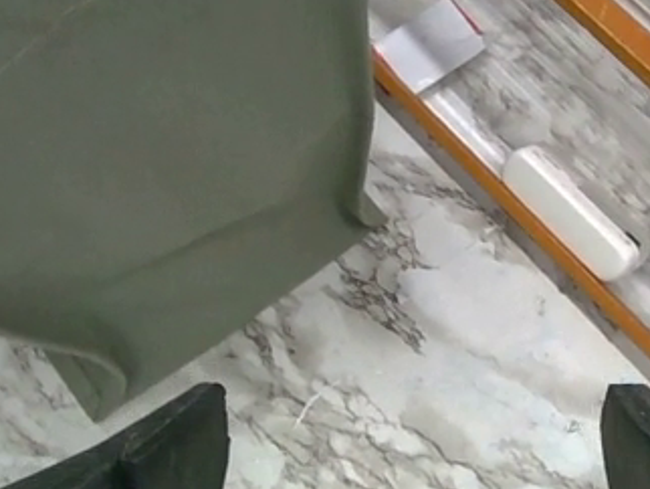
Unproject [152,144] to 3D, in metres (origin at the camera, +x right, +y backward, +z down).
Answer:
(-0.065, -0.322, -0.038)

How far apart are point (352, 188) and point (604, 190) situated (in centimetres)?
18.8

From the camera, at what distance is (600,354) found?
47.6cm

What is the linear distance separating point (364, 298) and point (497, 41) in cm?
22.4

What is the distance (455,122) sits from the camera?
0.553m

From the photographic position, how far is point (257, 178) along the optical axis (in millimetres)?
393

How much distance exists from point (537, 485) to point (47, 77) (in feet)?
1.097

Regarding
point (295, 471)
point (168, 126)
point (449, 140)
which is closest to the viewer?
point (168, 126)

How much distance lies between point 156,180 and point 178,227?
4.7cm

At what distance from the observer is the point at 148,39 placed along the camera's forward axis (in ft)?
0.919

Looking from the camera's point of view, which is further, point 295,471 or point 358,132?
point 295,471

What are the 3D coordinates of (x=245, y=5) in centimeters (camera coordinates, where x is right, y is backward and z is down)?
(-2.7, -29.4, -8.4)

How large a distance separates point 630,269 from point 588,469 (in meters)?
0.124

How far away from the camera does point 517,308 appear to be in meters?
0.493

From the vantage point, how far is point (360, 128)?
1.316ft

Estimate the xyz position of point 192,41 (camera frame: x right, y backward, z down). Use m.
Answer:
(-0.045, -0.294, -0.070)

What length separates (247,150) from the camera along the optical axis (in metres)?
0.365

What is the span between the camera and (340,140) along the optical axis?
40.5cm

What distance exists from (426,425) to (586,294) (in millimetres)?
128

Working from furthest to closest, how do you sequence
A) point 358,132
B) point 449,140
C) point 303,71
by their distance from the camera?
1. point 449,140
2. point 358,132
3. point 303,71

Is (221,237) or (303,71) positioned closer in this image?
(303,71)

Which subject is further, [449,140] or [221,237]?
[449,140]

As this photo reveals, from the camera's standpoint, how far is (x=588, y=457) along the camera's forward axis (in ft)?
1.473
